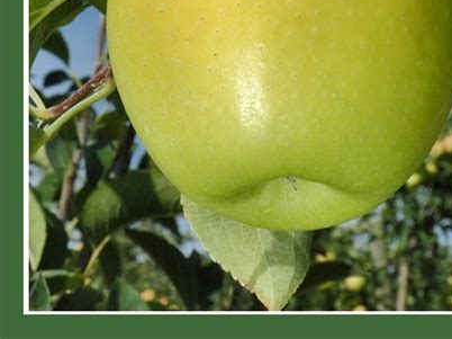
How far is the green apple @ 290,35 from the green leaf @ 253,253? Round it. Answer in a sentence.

Measured point to point, the green apple @ 290,35 and the green leaf @ 253,253 are 3 inches apart.

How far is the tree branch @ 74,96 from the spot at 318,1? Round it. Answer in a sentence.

Measured point to point, the tree branch @ 74,96 and the spot at 318,1 are 3 inches apart.

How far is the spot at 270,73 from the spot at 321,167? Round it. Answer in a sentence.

Measured point to point, the spot at 270,73 and the spot at 321,167 are 1 inch apart.

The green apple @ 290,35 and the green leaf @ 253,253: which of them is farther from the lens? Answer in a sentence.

Of the two, the green apple @ 290,35 and the green leaf @ 253,253, the farther is the green leaf.

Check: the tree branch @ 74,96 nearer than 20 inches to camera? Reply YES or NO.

YES.

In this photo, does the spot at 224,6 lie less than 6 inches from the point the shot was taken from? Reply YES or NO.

NO.

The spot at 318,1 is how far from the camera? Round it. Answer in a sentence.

The z-distance from the camera to the spot at 318,1 is 11 inches.

